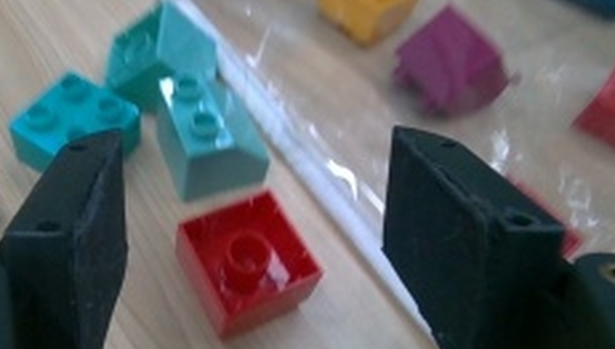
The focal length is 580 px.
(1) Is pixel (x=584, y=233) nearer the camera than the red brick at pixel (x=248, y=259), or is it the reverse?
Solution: Should be the red brick at pixel (x=248, y=259).
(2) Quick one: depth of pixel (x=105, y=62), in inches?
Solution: Roughly 8.8 inches.
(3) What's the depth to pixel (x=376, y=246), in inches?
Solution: It's roughly 7.9 inches from the lens.
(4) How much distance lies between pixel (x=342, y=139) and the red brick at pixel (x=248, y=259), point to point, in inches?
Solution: Somewhere around 2.8 inches.
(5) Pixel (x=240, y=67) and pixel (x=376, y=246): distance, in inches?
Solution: About 3.4 inches, straight-line.
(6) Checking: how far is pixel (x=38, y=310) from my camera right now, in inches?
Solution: Roughly 2.7 inches from the viewpoint.
